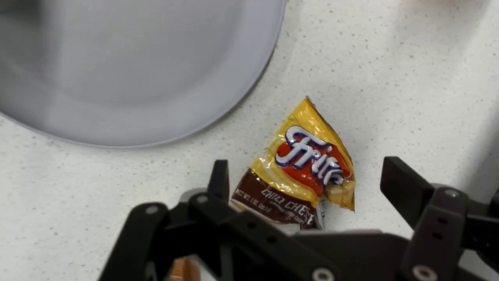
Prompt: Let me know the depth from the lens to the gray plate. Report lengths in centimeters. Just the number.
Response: 23.3

